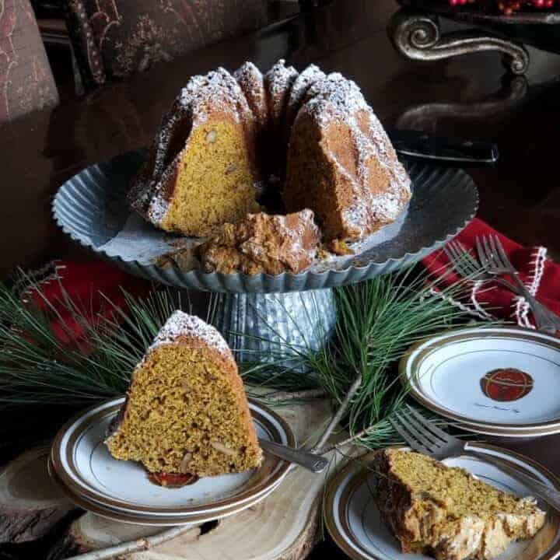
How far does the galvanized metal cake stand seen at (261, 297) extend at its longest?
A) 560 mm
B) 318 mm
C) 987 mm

B

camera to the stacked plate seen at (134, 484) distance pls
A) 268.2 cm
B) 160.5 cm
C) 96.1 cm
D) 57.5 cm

C

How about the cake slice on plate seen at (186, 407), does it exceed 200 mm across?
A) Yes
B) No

B

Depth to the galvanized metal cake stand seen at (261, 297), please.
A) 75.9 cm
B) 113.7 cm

B

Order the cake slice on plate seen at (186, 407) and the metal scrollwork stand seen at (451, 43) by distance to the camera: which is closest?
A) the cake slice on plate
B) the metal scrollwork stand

A

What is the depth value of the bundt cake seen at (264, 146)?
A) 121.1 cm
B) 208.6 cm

A

